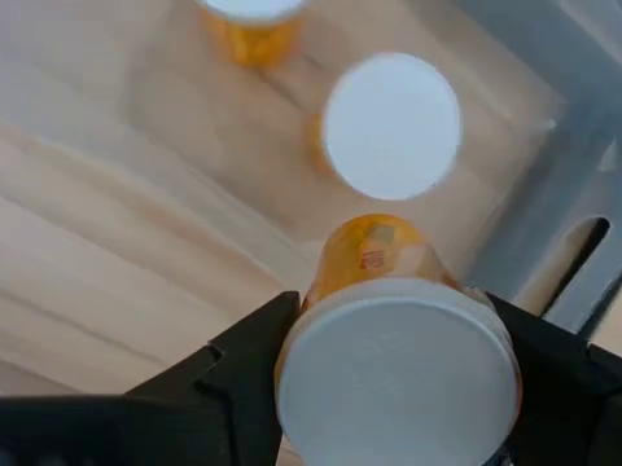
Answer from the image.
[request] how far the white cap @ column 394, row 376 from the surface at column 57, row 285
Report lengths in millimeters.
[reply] 172 mm
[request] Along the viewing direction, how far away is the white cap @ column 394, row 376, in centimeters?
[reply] 7.1 cm
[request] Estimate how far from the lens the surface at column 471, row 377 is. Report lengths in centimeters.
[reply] 6.9 cm
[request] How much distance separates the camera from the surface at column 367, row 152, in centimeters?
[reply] 12.9 cm
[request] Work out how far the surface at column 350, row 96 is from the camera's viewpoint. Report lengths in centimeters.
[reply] 12.6 cm
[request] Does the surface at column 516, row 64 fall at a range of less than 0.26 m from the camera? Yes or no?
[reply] yes
